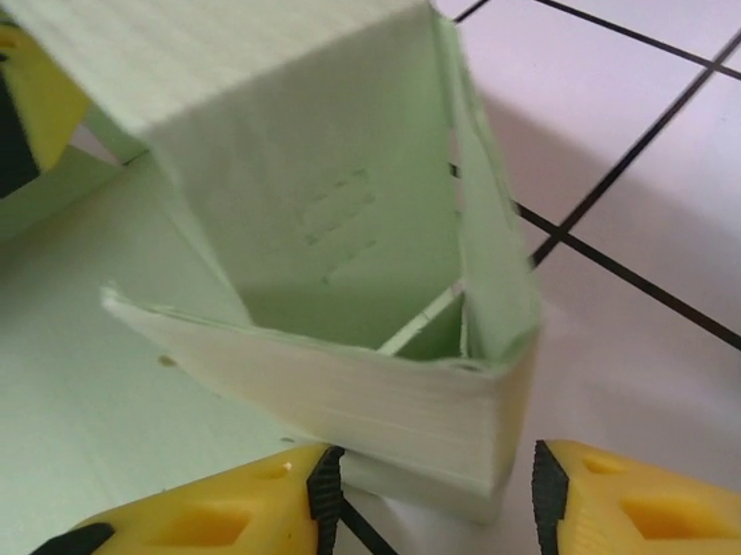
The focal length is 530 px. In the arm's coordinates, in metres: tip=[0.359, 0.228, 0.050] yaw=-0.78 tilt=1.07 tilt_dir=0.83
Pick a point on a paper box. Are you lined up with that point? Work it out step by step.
Paper box: at (297, 96)
Spot straight below the gripper: (449, 514)
Error right in the picture ≈ -0.010 m
Error up in the picture ≈ 0.024 m
Picture right, in the arm's axes = (cos(yaw), sin(yaw)) = (cos(-0.78), sin(-0.78)) = (0.711, -0.703)
Picture up, in the arm's axes = (-sin(yaw), cos(yaw)) = (0.703, 0.711)
Move = error right * picture right + error up * picture up = -0.010 * (0.711, -0.703) + 0.024 * (0.703, 0.711) = (0.010, 0.024) m
Target = tip + move = (0.359, 0.228) + (0.010, 0.024) = (0.369, 0.252) m
Length of the move = sqrt(0.010^2 + 0.024^2) = 0.026 m
Lined up (within 0.02 m)? 0.026 >= 0.02, so no
